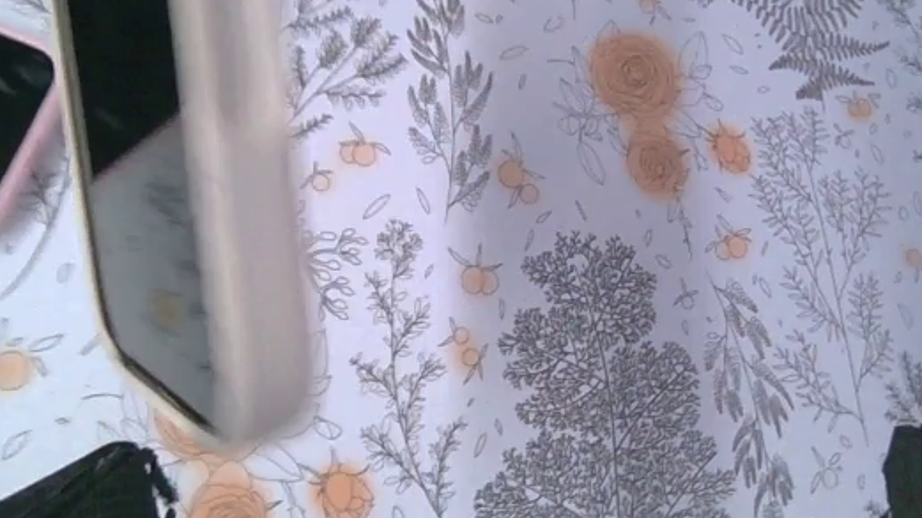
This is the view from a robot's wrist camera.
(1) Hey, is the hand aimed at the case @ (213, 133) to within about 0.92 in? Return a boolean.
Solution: False
